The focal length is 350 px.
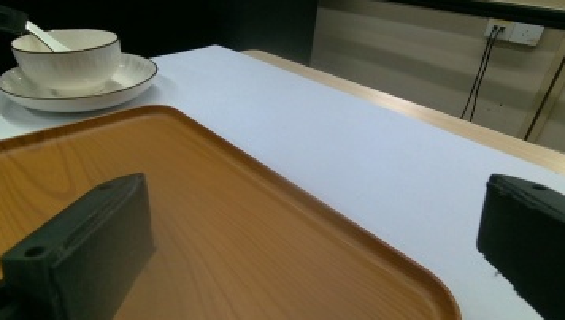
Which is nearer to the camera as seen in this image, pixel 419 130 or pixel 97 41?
pixel 419 130

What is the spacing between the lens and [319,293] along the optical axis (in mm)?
208

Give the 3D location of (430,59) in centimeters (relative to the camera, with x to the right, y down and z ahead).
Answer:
(60.3, -41.0, 139.9)

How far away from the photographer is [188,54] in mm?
633

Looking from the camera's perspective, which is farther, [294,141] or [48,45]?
[48,45]

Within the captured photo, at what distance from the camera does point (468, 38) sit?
128.1 centimetres

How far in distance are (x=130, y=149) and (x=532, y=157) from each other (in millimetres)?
447

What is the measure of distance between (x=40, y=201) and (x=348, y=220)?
0.780ft

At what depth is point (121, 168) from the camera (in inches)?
12.23

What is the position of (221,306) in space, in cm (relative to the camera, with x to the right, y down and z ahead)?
(-3.5, 8.5, 19.8)

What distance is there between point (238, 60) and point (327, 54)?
1191mm

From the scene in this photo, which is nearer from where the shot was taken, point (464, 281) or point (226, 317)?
point (226, 317)

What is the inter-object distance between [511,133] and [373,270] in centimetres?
138.5

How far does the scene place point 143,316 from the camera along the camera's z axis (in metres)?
0.191

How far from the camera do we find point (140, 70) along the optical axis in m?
0.478

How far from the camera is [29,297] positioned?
2.13 inches

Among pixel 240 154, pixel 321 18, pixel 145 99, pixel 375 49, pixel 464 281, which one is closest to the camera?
pixel 464 281

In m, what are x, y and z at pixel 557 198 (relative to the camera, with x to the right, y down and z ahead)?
(0.060, 0.008, 0.074)

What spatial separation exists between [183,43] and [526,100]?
47.40 inches

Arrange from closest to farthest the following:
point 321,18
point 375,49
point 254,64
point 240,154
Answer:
point 240,154
point 254,64
point 375,49
point 321,18

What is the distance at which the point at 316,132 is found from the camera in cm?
39.6

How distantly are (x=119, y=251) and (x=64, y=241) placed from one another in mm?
15

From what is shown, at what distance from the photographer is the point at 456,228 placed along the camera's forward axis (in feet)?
0.875
